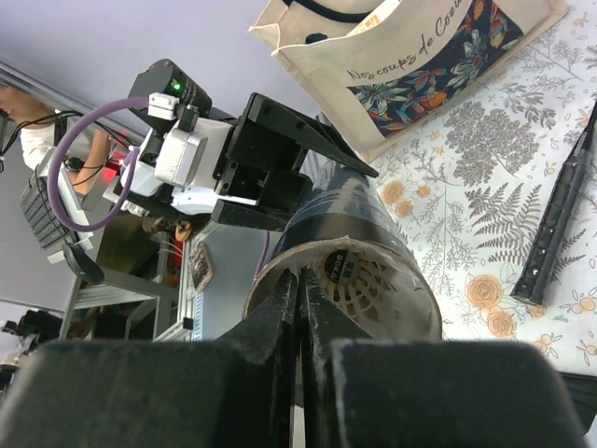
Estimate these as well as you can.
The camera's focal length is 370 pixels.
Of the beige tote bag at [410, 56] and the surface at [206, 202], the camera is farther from the surface at [206, 202].
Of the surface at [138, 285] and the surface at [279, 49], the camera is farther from the surface at [138, 285].
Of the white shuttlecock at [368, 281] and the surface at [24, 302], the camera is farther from the surface at [24, 302].
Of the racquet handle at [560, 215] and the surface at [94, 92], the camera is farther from the surface at [94, 92].
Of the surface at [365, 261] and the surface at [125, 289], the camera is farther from the surface at [125, 289].
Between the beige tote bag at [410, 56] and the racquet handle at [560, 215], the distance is 241 mm.
